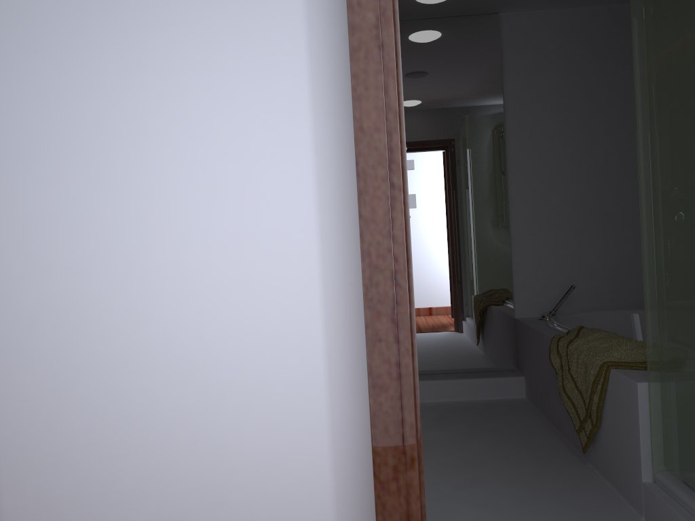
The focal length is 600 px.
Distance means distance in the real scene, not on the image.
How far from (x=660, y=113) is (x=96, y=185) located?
1.61m

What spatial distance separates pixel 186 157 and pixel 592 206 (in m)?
3.13

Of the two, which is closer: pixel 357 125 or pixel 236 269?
pixel 357 125

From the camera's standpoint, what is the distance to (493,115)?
3.68m

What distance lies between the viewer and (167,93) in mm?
1128

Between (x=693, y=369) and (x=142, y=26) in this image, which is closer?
(x=142, y=26)

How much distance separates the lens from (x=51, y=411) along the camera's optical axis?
1154 millimetres

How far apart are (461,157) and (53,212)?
2.90 metres

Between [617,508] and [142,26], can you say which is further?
[617,508]

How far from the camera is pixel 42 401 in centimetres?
115

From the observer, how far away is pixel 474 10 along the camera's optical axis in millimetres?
3612

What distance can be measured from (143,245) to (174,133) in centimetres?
22

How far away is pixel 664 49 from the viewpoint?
1.78 metres

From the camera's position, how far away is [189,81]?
1125 millimetres

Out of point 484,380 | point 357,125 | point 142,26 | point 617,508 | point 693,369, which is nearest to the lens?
point 357,125

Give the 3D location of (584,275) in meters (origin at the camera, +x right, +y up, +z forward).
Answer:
(1.45, -0.09, 3.69)

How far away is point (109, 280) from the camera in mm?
1142

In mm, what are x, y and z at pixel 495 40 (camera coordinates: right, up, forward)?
(900, 1342, 3668)

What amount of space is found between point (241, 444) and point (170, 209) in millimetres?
463

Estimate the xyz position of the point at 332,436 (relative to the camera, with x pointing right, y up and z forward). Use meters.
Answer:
(-0.03, -0.33, 1.13)

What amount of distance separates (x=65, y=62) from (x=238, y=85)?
1.09 ft

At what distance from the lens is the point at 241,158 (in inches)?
44.2

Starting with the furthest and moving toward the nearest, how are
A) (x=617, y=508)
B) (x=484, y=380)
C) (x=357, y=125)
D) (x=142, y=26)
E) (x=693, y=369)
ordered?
(x=484, y=380)
(x=617, y=508)
(x=693, y=369)
(x=142, y=26)
(x=357, y=125)
